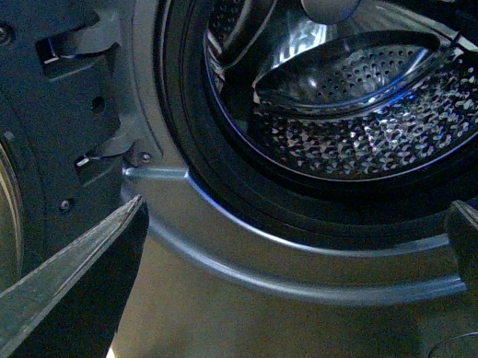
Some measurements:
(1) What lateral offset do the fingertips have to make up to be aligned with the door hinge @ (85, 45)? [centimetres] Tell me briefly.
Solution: About 12.5 cm left.
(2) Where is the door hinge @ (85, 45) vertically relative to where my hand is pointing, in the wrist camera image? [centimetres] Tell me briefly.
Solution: Target offset 0.2 cm up.
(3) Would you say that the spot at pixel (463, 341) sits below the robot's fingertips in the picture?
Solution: Yes.
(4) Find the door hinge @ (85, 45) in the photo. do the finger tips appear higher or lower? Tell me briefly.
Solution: In the photo, the finger tips appear lower than the door hinge @ (85, 45).
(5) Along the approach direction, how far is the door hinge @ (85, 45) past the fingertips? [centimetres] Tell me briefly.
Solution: About 16.2 cm, forward only.
